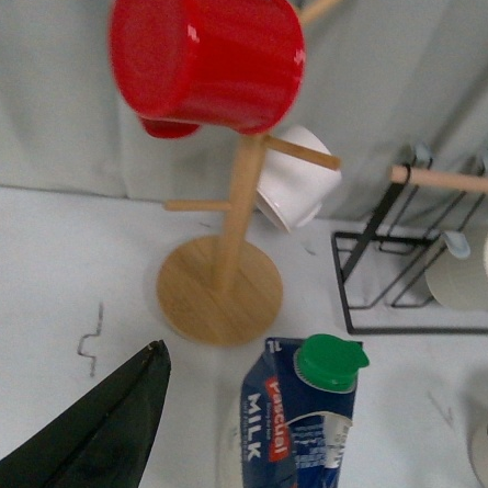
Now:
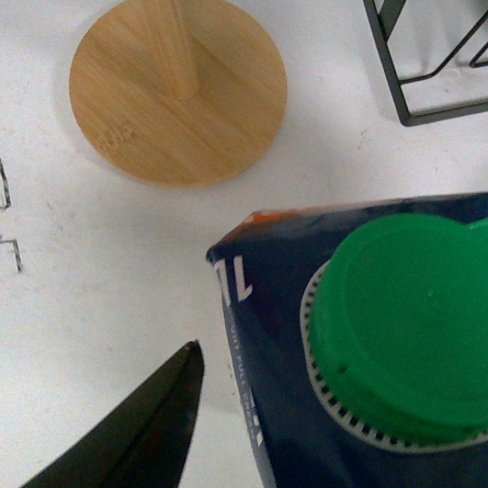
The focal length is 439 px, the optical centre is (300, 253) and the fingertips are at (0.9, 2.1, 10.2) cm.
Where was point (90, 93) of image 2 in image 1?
[168, 280]
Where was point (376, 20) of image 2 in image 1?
[340, 272]
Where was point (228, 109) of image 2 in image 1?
[246, 304]
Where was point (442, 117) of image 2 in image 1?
[373, 334]
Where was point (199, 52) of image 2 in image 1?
[237, 271]
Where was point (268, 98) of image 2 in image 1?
[270, 303]
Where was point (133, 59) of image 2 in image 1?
[197, 267]
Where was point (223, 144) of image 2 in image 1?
[238, 323]
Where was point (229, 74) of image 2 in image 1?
[251, 285]
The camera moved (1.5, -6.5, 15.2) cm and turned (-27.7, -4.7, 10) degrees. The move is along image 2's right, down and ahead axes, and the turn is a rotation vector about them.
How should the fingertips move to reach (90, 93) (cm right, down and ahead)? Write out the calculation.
Same point in image 1: (168, 280)
Lens distortion: small
Without the rotation = (168, 280) rotated by (27.7, 4.7, -10) degrees = (186, 81)
Parallax in x = 186 − 90 = 96 px
Pixels from centre = 186 − 300 = -114 px
Depth = (focal length × move right − pixels from centre × move ahead) ÷ parallax = (439 × 1.5 − (-114) × 15.2) ÷ 96 = (658.5 − (-1732.8)) ÷ 96 = 2391.3 ÷ 96 = 24.9 cm
Right of the camera = (x − centre x) × depth ÷ focal length = (90 − 300) × 24.9 ÷ 439 = -11.9 cm
Down from the camera = (y − centre y) × depth ÷ focal length = (93 − 253) × 24.9 ÷ 439 = -9.1 cm
Offset = (right, down, depth) − fingertips = (-11.9, -9.1, 24.9) − (0.9, 2.1, 10.2) = (-12.8, -11.2, 14.7) cm
Would the fingertips close on that exact spot? no
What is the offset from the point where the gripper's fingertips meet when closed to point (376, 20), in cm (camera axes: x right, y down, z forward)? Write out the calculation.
Same point in image 1: (340, 272)
Lens distortion: small, but the point shifts too little to triangulate reliably
Depth by eye ≈ 28.4 cm
Right of the camera ≈ 5.0 cm
Down from the camera ≈ -15.2 cm
Offset = (right, down, depth) − fingertips = (5.0, -15.2, 28.4) − (0.9, 2.1, 10.2) = (4.1, -17.3, 18.2) cm
Would the fingertips close on that exact spot? no
